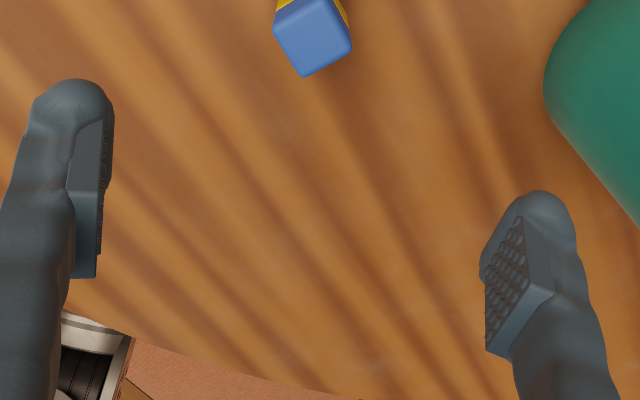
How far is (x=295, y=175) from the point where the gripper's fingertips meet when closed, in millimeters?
147

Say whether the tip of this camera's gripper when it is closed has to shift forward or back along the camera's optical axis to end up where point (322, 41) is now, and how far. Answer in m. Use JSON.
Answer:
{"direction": "forward", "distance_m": 0.057}

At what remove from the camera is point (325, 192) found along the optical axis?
288mm

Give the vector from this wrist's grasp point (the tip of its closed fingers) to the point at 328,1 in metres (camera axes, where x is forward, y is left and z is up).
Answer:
(0.051, -0.004, 0.068)

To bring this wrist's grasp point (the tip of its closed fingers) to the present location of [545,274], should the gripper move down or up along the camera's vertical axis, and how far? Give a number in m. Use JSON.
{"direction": "down", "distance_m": 0.020}

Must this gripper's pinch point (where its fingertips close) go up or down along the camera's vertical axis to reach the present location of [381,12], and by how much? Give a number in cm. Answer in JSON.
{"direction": "up", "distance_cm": 8.1}

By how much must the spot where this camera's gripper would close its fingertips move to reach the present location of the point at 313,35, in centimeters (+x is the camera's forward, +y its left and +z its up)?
(5.6, 0.1, 5.7)

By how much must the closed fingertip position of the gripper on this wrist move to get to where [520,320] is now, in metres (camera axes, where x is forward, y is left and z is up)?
(-0.026, -0.044, -0.030)

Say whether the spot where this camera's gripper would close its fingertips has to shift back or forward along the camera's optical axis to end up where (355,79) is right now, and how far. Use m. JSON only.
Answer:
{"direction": "forward", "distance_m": 0.116}

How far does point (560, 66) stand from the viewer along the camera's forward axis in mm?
231

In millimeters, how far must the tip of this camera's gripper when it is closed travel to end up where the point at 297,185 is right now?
150

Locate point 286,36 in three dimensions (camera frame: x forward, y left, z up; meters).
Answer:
(0.192, 0.012, 0.061)

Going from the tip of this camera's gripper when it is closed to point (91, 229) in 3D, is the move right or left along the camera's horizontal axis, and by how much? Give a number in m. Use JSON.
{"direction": "left", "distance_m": 0.041}

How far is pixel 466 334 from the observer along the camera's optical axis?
35.5 centimetres

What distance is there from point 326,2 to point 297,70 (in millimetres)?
27

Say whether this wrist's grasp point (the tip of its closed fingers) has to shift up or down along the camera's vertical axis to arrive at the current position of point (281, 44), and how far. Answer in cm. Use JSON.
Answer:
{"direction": "up", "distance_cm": 5.4}

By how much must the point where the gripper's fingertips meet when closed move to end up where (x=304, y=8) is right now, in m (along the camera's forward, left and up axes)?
(0.051, 0.004, 0.065)

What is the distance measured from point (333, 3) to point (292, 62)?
2.8 cm

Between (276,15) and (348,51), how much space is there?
3.2 centimetres

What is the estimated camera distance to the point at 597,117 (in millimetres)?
199
